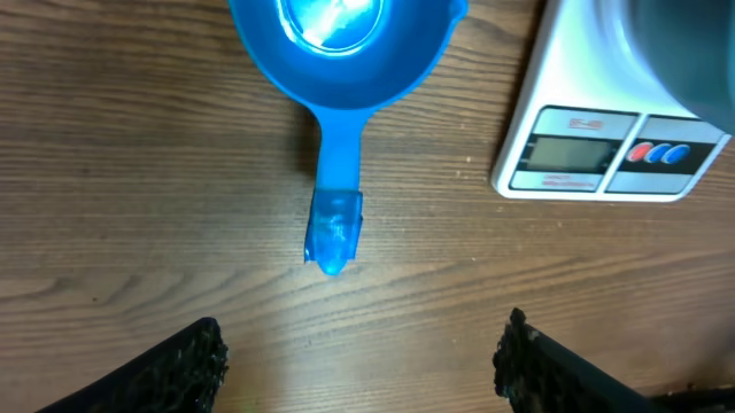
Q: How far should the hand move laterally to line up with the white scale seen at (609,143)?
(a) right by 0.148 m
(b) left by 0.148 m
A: (a)
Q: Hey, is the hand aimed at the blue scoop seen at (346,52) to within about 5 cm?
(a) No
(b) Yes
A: (a)
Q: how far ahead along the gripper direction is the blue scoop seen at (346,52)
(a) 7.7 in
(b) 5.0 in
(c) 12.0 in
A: (b)
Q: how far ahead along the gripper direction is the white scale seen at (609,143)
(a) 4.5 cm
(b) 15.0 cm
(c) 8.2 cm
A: (b)
